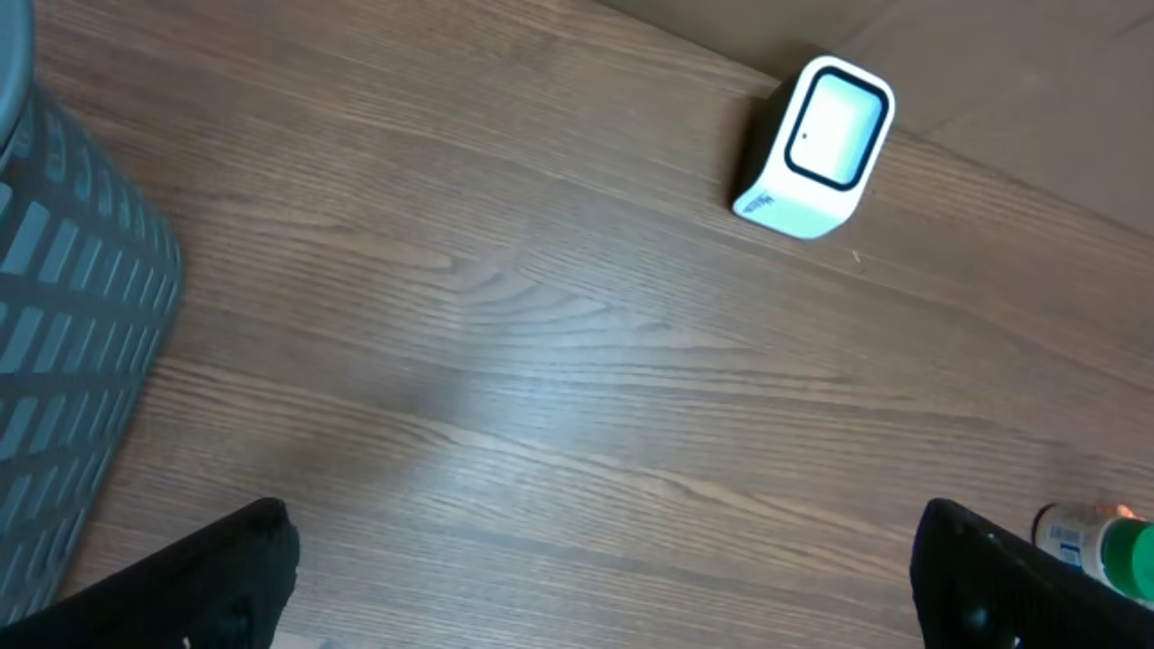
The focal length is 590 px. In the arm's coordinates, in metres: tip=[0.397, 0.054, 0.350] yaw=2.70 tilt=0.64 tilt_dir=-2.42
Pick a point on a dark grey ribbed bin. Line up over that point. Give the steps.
Dark grey ribbed bin: at (91, 253)
Going straight down, the gripper lands at: (442, 426)
Error right in the image ≈ -0.159 m
Error up in the image ≈ 0.081 m
Image right, in the arm's axes = (cos(yaw), sin(yaw)) = (cos(2.70), sin(2.70)) = (-0.904, 0.427)
Image up, in the arm's axes = (-sin(yaw), cos(yaw)) = (-0.427, -0.904)
Move = error right × image right + error up × image up = -0.159 × (-0.904, 0.427) + 0.081 × (-0.427, -0.904) = (0.109, -0.141) m
Goal = tip + move = (0.397, 0.054) + (0.109, -0.141) = (0.506, -0.087) m
Length of the move = √(0.109² + (-0.141)²) = 0.178 m
Lined up to begin with (within 0.02 m)? 0.178 ≥ 0.02, so no
